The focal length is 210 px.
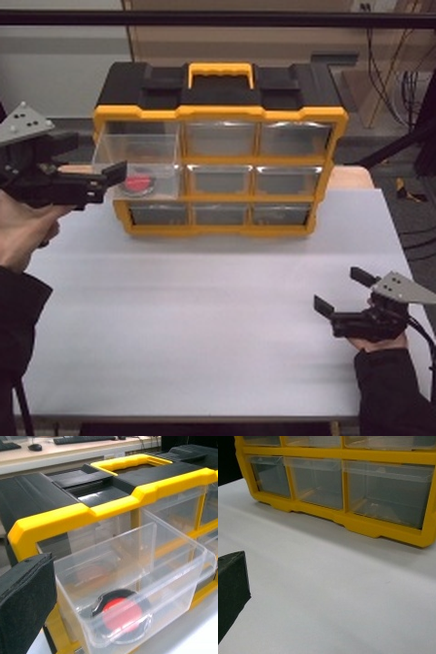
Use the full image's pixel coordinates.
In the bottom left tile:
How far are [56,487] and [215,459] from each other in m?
0.27

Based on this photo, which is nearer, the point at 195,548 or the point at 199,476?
the point at 195,548

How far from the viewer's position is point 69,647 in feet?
0.92

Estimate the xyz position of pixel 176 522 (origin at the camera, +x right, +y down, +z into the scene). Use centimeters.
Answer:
(10.1, -3.4, 30.7)

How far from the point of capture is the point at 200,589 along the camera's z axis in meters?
0.47

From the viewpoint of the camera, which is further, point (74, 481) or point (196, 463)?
point (196, 463)

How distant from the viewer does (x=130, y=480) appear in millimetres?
256

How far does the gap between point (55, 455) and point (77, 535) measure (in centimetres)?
128.6

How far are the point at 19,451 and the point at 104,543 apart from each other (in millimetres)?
1482

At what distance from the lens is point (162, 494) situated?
9.73 inches

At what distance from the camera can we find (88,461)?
4.873ft

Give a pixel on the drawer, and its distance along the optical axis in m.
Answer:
(158, 562), 0.238 m

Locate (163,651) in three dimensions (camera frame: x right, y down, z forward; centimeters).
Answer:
(10.6, 20.4, 39.2)

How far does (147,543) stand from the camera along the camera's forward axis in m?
0.23

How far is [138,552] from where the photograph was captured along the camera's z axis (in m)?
0.23

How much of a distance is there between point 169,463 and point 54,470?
3.977ft

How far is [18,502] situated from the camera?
218mm
